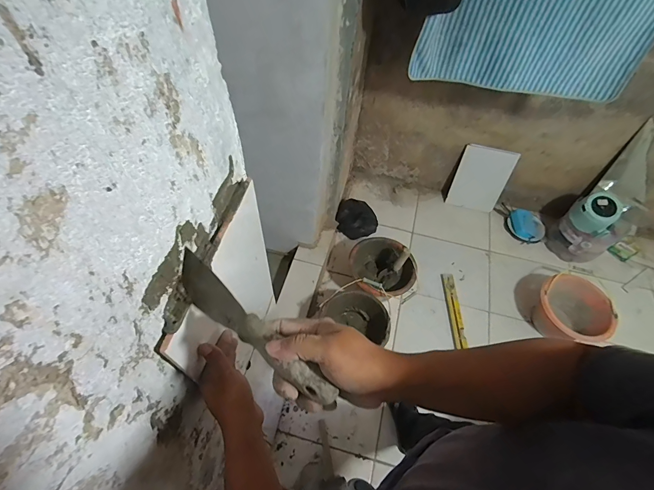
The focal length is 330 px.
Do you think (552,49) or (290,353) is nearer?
(290,353)

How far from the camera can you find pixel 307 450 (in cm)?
118.0

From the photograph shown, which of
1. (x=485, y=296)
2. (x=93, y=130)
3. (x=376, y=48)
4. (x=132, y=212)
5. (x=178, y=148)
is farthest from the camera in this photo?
(x=485, y=296)

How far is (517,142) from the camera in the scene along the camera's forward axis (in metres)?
1.673

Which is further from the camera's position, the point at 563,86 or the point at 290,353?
the point at 563,86

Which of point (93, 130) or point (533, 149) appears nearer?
point (93, 130)

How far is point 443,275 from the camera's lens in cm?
163.3

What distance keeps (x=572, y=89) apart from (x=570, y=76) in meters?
0.043

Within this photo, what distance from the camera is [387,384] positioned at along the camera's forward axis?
0.270 meters

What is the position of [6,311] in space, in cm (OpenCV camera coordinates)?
(-17.4, 3.7, 18.8)

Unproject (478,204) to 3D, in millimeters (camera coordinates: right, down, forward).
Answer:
(889, -232, 1919)

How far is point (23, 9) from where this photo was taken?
0.546 ft

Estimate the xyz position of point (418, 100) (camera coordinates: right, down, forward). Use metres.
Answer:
(0.441, -0.689, 1.595)

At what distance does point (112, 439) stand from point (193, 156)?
0.273m

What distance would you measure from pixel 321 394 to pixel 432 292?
4.703ft

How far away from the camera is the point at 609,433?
0.215m

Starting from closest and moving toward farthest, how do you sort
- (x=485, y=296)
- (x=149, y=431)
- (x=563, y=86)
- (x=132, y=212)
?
(x=132, y=212) → (x=149, y=431) → (x=563, y=86) → (x=485, y=296)

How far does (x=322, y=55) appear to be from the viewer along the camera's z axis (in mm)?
954

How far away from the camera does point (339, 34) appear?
3.328ft

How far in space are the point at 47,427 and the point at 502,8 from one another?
125.1 centimetres

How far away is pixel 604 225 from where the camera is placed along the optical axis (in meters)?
1.529

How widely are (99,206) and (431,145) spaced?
1.778 m

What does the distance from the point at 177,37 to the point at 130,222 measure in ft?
0.511
